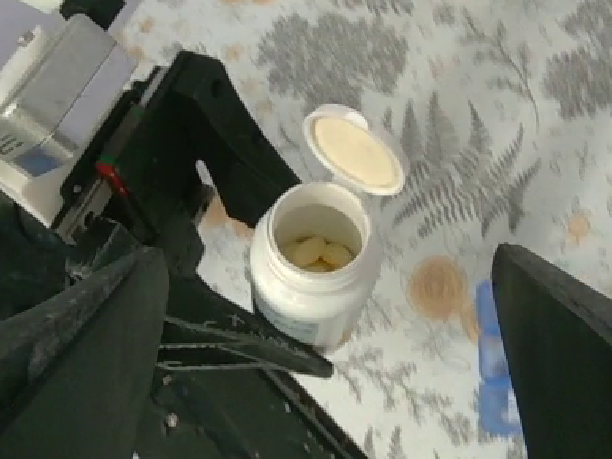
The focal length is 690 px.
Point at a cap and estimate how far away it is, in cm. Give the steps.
Pixel: (356, 149)
Opposite edges: (336, 176), (373, 127)
Size in the image = √((373 − 336)² + (176 − 127)²) = 61 px
Physical size ≈ 2.3 cm
Depth = focal length × physical size / size in the image = 690 × 2.3 / 61 = 26.0 cm
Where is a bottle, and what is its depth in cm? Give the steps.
Pixel: (309, 295)
Opposite edges: (275, 202), (382, 251)
Size in the image = √((382 − 275)² + (251 − 202)²) = 118 px
Physical size ≈ 4.1 cm
Depth = focal length × physical size / size in the image = 690 × 4.1 / 118 = 24.0 cm
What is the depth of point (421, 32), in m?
0.52
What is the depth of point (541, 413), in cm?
11.6
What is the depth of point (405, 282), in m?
0.46
